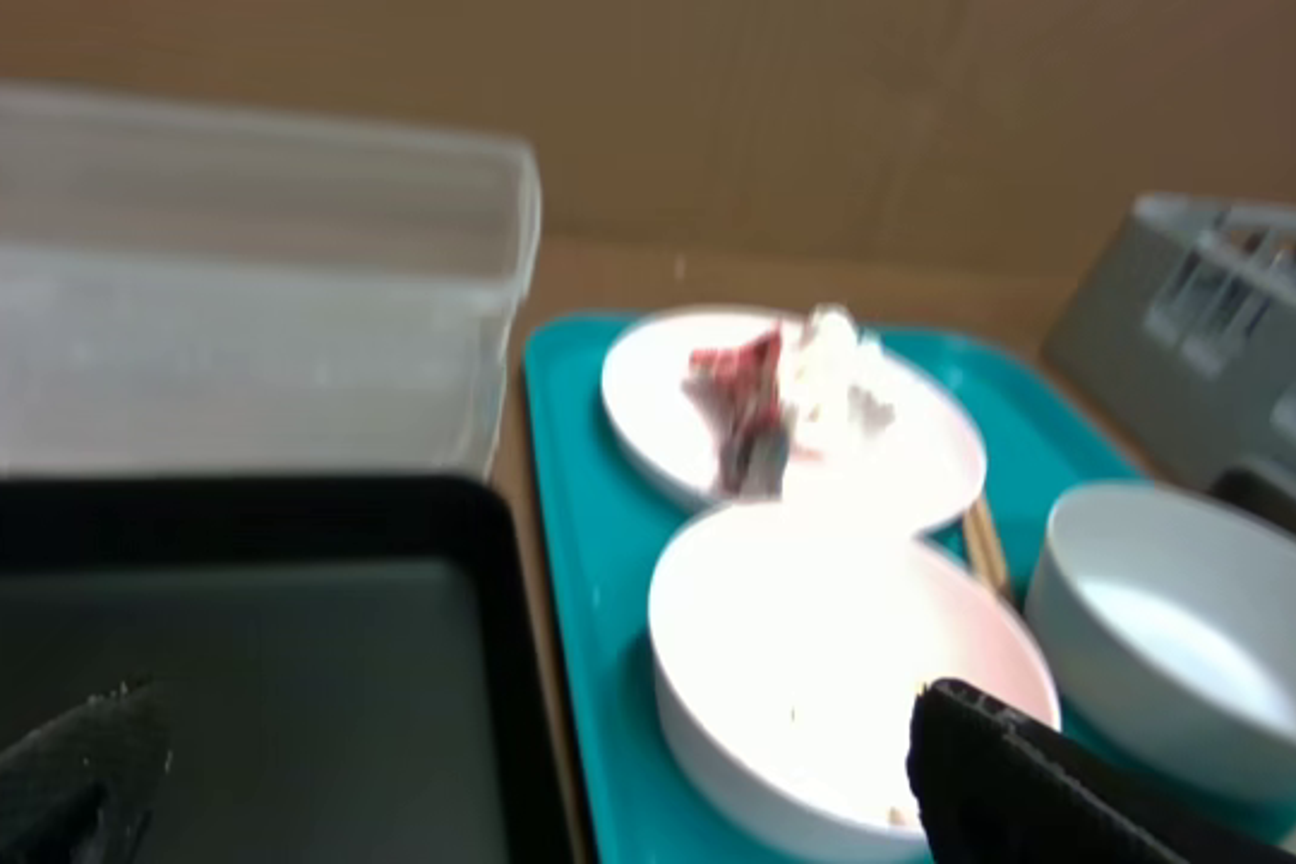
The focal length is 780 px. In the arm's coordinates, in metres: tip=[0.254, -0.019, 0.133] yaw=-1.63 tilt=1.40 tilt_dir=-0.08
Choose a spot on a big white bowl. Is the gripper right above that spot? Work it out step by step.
Big white bowl: at (1167, 608)
Where the gripper would land: below the picture
Gap right in the picture ≈ 0.274 m
Gap up in the picture ≈ 0.158 m
Picture right, in the arm's axes = (cos(yaw), sin(yaw)) = (cos(-1.63), sin(-1.63)) = (-0.059, -0.998)
Picture up, in the arm's axes = (-sin(yaw), cos(yaw)) = (0.998, -0.059)
Move = gap right × picture right + gap up × picture up = 0.274 × (-0.059, -0.998) + 0.158 × (0.998, -0.059) = (0.142, -0.283) m
New position = tip + move = (0.254, -0.019) + (0.142, -0.283) = (0.396, -0.302) m
Length of the move = √(0.142² + (-0.283)²) = 0.317 m
Lined up (within 0.02 m)? 0.317 ≥ 0.02, so no
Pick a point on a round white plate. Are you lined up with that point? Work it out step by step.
Round white plate: at (906, 483)
Where the gripper would land: below the picture
Gap right in the picture ≈ 0.193 m
Gap up in the picture ≈ 0.233 m
Picture right, in the arm's axes = (cos(yaw), sin(yaw)) = (cos(-1.63), sin(-1.63)) = (-0.059, -0.998)
Picture up, in the arm's axes = (-sin(yaw), cos(yaw)) = (0.998, -0.059)
Move = gap right × picture right + gap up × picture up = 0.193 × (-0.059, -0.998) + 0.233 × (0.998, -0.059) = (0.221, -0.206) m
New position = tip + move = (0.254, -0.019) + (0.221, -0.206) = (0.475, -0.225) m
Length of the move = √(0.221² + (-0.206)²) = 0.302 m
Lined up (within 0.02 m)? 0.302 ≥ 0.02, so no
